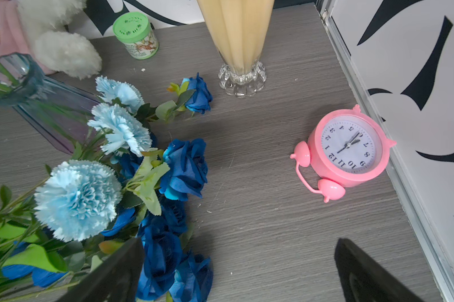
- Align with the green-lidded tub at pixel 134,34: left or right?
- Left.
- Still short of the green-lidded tub at pixel 134,34 after the jaws advance 20 centimetres straight ahead?
- Yes.
- Which way, and how far, should the hand shift sideways to be centered on the pink alarm clock at pixel 349,151? Use centimeters. No need to be exact. Say it as you would aloud.
- Fifteen centimetres right.
- gripper pushed 14 centimetres where it points... still short of the pink alarm clock at pixel 349,151?
- Yes.
